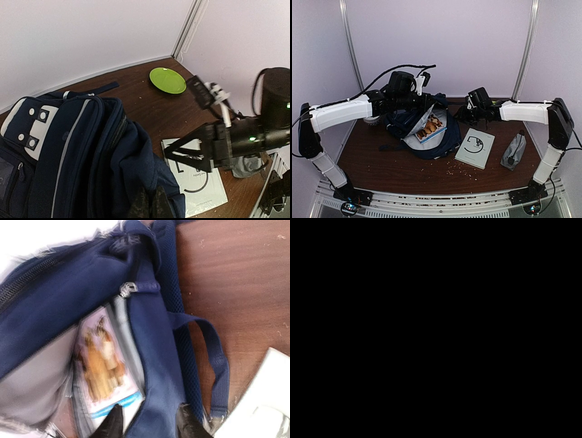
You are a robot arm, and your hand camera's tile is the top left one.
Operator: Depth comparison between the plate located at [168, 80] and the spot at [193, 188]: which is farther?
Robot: the plate located at [168, 80]
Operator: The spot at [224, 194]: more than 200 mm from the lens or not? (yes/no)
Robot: yes
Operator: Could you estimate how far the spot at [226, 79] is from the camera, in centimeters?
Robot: approx. 63.7 cm
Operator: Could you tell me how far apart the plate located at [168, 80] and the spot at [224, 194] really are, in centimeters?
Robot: approx. 45.9 cm
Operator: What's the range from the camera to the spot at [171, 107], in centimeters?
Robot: approx. 52.3 cm
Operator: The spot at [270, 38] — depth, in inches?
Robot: approx. 15.8 in
